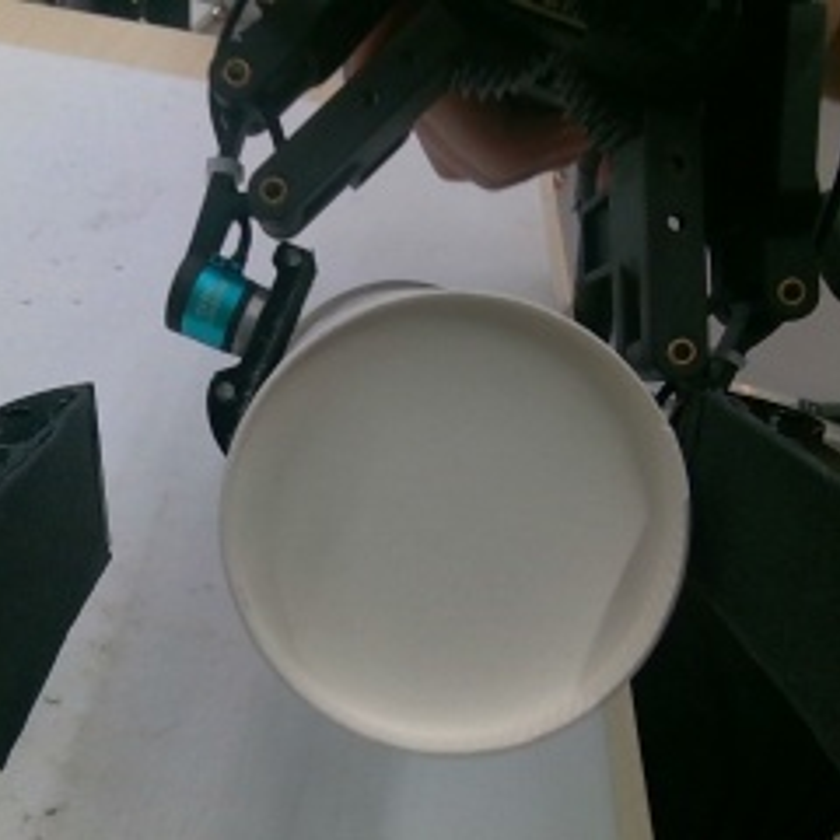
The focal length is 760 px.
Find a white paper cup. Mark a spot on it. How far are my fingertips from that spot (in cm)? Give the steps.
Where the fingertips would meet: at (386, 469), depth ≈ 11.4 cm
White paper cup: at (453, 516), depth ≈ 8.4 cm
Ahead = object depth - fingertip depth = 8.4 - 11.4 = -3.0 cm
Right of the fingertips ≈ 0.5 cm
Down from the fingertips ≈ 0.3 cm
Distance = sqrt(ahead^2 + right^2 + down^2) = sqrt((-3.0)^2 + 0.5^2 + 0.3^2) = 3.1 cm
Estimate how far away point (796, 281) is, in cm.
13.9
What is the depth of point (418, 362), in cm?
8.4
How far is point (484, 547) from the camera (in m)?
0.09
